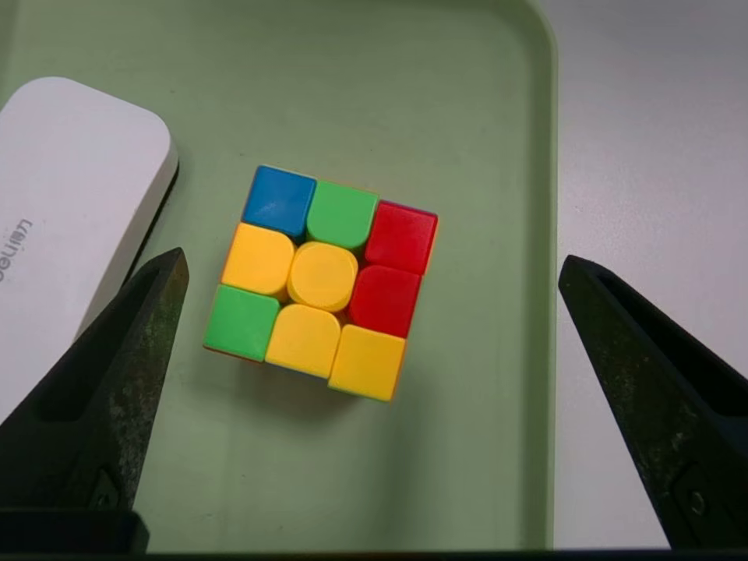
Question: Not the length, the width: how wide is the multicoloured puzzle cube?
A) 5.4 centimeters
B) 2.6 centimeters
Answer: A

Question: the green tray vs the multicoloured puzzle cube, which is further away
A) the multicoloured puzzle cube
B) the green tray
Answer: B

